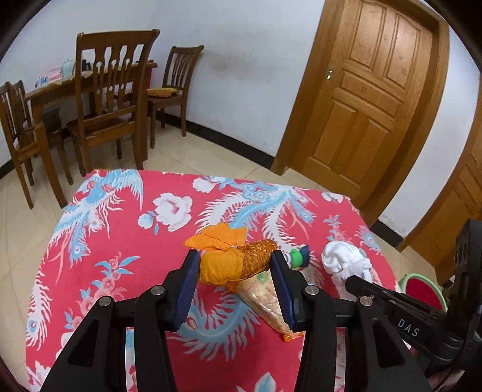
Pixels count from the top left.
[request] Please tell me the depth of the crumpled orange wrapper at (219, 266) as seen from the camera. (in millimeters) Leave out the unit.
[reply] 110
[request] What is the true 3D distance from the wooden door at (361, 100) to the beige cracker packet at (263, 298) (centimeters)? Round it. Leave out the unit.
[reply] 153
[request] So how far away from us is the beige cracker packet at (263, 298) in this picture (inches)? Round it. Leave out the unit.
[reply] 7
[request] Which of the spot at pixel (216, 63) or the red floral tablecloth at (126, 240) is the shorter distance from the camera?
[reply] red floral tablecloth at (126, 240)
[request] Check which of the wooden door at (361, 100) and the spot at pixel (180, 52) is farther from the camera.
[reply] spot at pixel (180, 52)
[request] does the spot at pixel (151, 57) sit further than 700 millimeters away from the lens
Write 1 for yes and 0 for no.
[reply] 1
